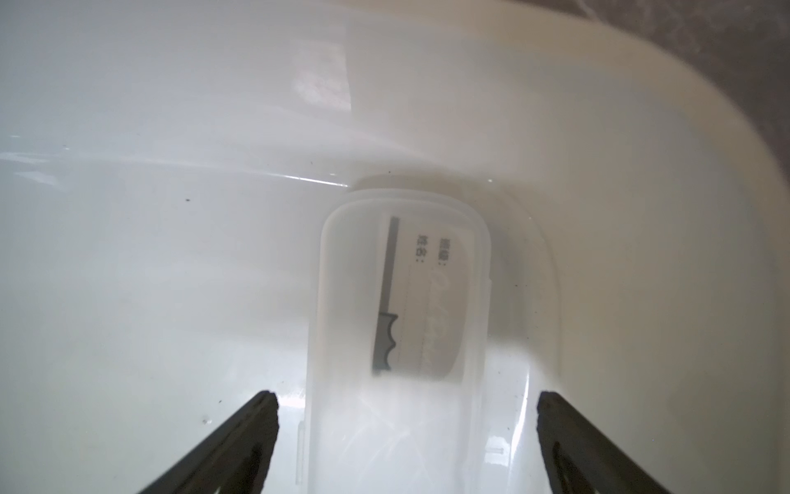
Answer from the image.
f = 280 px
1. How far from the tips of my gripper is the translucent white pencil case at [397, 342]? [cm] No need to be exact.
3 centimeters
